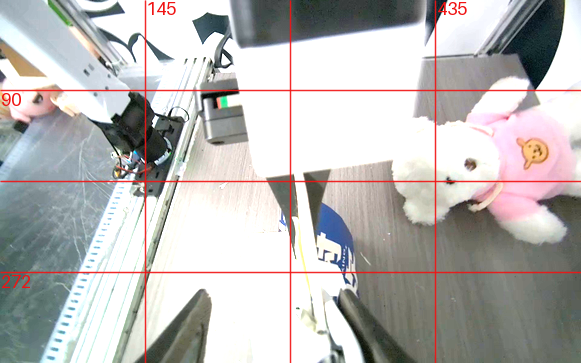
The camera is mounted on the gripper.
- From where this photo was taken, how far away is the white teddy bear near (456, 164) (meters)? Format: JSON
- {"answer_m": 0.266}
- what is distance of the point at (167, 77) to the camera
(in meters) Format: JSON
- {"answer_m": 0.593}
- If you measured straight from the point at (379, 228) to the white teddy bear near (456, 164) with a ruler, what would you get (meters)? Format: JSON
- {"answer_m": 0.138}
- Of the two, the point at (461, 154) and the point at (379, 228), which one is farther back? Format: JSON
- {"answer": "point at (379, 228)"}
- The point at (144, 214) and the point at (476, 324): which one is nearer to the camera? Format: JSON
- {"answer": "point at (476, 324)"}
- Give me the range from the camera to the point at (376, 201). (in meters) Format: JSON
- {"answer_m": 0.361}
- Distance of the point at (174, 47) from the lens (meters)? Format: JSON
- {"answer_m": 0.594}
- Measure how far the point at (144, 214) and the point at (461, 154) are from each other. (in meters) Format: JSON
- {"answer_m": 0.546}
